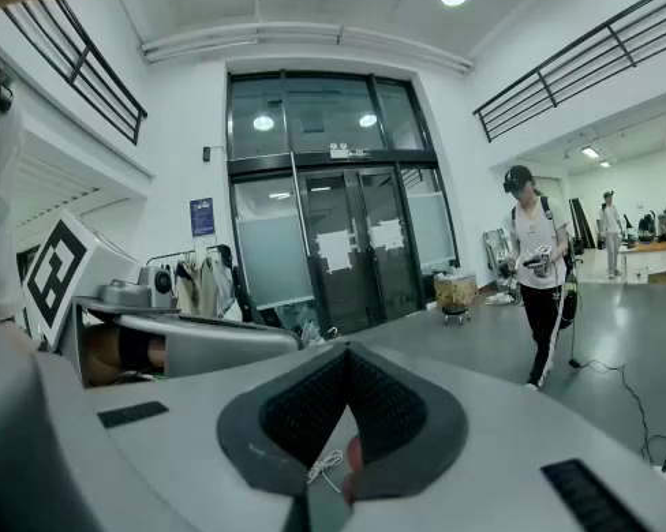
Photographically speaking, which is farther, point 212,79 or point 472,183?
point 472,183

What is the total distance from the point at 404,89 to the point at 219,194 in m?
3.949

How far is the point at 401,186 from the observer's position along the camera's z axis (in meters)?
2.998

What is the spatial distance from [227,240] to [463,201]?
3.602m

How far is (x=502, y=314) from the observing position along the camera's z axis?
2.215 metres

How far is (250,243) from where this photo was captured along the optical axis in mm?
2710

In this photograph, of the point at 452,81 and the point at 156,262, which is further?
the point at 452,81

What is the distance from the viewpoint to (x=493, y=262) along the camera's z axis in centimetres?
300.8

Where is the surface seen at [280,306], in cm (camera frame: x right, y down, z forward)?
(-74.1, 57.4, 289.1)

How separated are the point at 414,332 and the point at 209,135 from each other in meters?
3.738

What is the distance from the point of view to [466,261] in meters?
3.097

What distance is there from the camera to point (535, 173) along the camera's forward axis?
3.538m

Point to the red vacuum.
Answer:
[354,454]

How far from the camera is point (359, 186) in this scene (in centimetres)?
290.8

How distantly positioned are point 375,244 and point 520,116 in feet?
11.682

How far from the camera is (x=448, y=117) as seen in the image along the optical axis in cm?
288.2

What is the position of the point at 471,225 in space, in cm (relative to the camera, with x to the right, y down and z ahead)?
(233.7, -63.6, 300.0)
